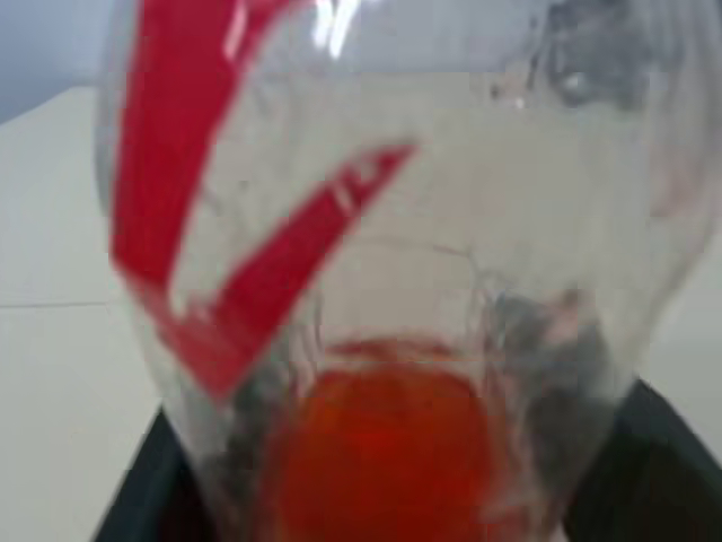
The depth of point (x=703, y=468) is 61mm.
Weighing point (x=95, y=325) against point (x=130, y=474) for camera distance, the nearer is point (x=130, y=474).
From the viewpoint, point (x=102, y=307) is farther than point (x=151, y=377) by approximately 35mm.
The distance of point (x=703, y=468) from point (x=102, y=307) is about 225mm.
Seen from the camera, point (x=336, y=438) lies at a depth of 91mm.
